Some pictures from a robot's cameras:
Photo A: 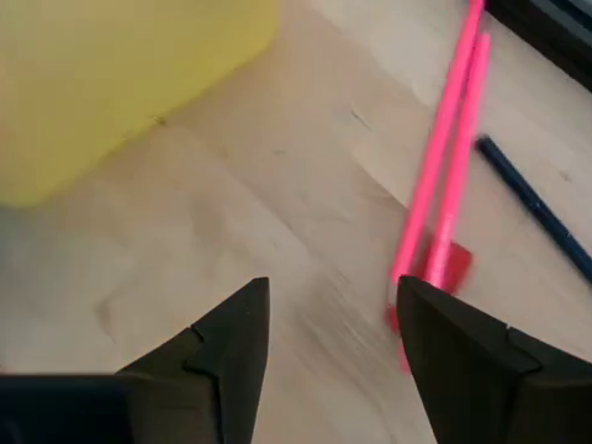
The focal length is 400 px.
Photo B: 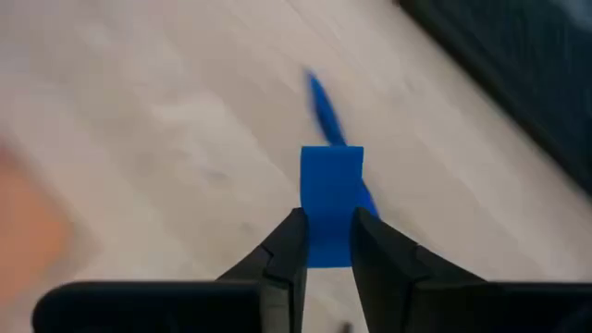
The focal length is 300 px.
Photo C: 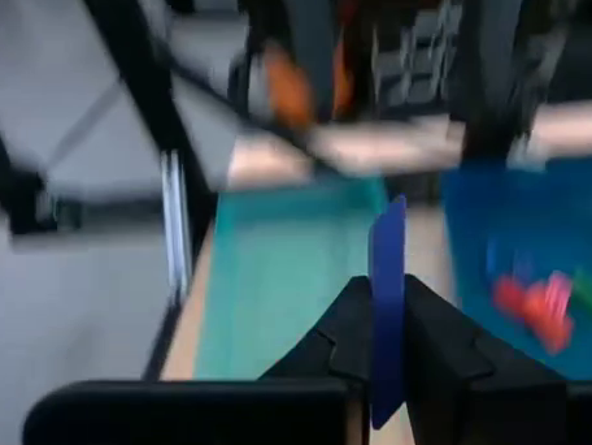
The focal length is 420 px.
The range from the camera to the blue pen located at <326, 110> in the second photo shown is 9.2 inches.
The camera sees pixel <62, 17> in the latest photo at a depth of 173.2 inches.
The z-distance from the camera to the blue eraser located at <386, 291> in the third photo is 3.5 inches.
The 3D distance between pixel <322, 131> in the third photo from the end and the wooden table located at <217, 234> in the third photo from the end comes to 2.9 inches.
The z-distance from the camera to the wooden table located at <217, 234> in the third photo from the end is 7.5 inches.
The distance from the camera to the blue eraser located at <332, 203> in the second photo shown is 3.9 inches.
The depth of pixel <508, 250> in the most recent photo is 17.4 inches.
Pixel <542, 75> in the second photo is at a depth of 9.0 inches.
